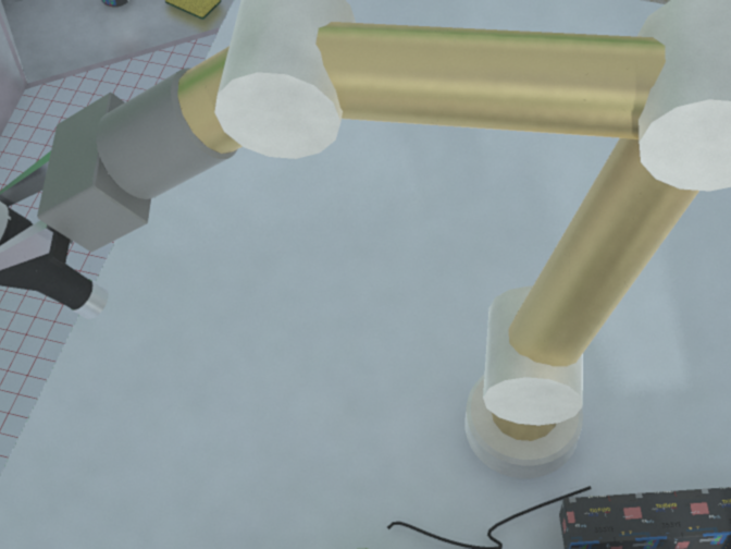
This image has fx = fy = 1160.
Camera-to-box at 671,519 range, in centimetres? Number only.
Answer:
98.5
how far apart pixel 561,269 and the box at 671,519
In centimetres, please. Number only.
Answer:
28.3
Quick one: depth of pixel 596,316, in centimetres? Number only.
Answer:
86.1
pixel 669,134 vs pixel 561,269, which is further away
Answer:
pixel 561,269
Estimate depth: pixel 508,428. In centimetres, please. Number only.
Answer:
102.7
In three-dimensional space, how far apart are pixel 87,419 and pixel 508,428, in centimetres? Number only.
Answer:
39.5
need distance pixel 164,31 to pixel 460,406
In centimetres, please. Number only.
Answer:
157.7
